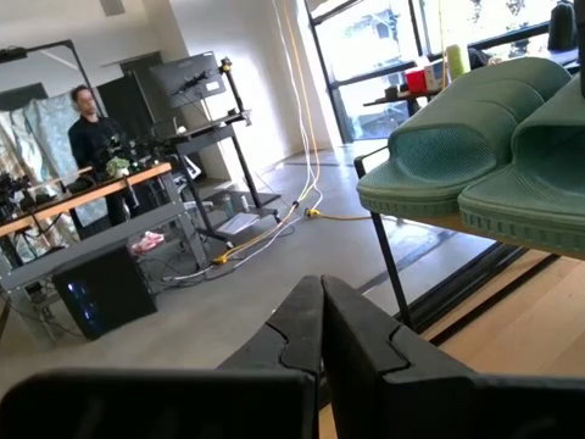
- What's the camera's distance to the spot at pixel (56, 204), in meters? Round it.
= 2.3
- Can you measure the spot at pixel (418, 21) to the spot at pixel (89, 248), in meters? Round it.
= 3.2
- Now find how far the spot at pixel (120, 55) is from the spot at pixel (311, 237). Use meters. Round it.
= 2.4
- Check which of the spot at pixel (120, 55) and the spot at pixel (89, 248) is farther from the camera.
= spot at pixel (120, 55)
